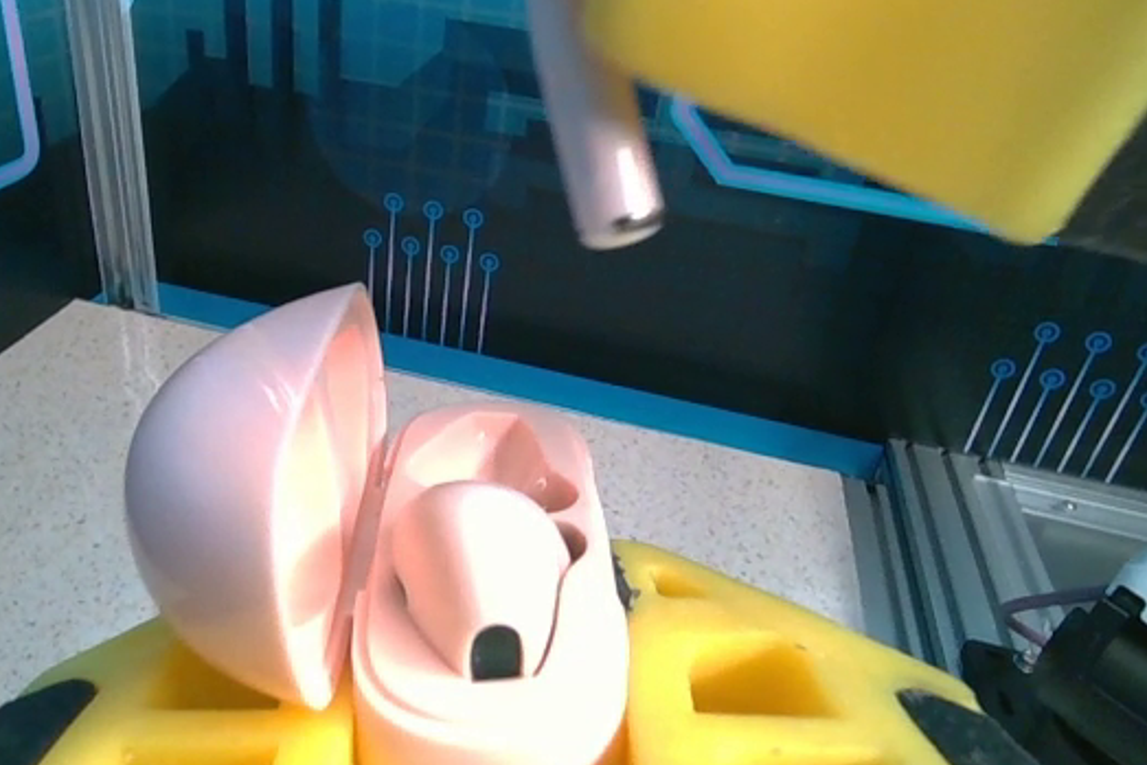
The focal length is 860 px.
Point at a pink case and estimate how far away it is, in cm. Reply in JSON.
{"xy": [492, 748], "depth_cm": 5.3}
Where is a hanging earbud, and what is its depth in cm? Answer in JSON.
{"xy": [582, 64], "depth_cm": 6.0}
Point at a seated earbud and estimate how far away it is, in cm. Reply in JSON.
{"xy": [483, 577], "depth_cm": 5.8}
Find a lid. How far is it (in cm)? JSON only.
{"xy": [248, 500], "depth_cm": 5.5}
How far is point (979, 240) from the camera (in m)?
0.634
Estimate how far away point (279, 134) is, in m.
0.755
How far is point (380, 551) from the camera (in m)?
0.066
